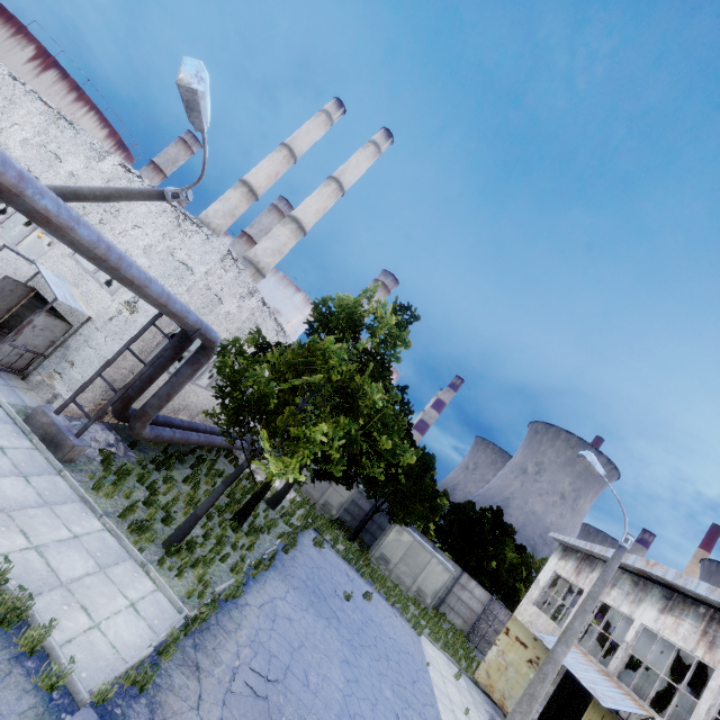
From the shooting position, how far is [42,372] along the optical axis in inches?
477

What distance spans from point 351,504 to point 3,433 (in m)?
25.8

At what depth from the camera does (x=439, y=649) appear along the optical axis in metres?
20.6

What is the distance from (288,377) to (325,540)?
15676 millimetres

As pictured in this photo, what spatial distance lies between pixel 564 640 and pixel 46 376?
1808 centimetres

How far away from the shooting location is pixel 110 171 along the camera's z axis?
14344 millimetres

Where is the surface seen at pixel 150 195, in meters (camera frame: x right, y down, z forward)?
(-4.14, -3.25, 7.11)

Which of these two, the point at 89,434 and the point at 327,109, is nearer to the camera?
the point at 89,434

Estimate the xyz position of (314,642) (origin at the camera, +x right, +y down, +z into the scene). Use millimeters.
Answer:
(-1470, 9130, 11617)

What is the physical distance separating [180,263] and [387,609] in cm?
2037

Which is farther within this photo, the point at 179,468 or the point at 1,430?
the point at 179,468

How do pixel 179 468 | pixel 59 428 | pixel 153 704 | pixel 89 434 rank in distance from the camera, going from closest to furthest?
1. pixel 153 704
2. pixel 59 428
3. pixel 89 434
4. pixel 179 468

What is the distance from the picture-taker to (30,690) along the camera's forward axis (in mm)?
5117

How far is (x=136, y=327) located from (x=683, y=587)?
24.0 metres

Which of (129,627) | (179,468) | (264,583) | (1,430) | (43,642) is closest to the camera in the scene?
(43,642)

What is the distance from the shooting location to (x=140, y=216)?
13703 mm

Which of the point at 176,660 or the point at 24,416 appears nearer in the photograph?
the point at 176,660

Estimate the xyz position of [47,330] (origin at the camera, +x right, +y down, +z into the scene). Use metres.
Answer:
(-10.40, -0.99, 11.99)

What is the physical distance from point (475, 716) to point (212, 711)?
51.3 ft

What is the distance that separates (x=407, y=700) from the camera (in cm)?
1298

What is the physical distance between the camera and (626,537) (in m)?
11.0

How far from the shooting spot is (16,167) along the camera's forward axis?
5.41m

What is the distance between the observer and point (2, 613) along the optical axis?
5.50m
